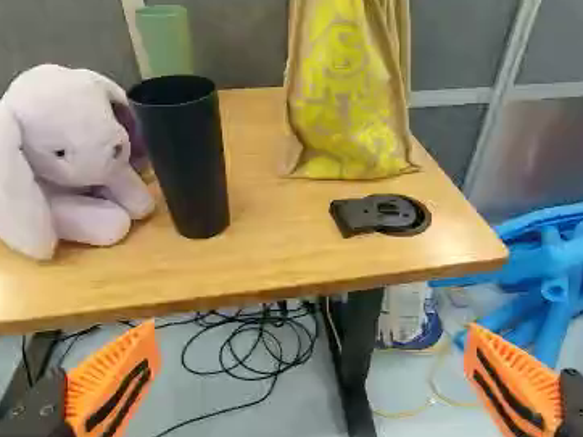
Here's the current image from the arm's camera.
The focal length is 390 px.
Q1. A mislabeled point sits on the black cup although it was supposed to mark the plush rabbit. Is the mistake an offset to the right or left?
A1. right

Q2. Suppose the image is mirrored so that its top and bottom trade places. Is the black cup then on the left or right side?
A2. left

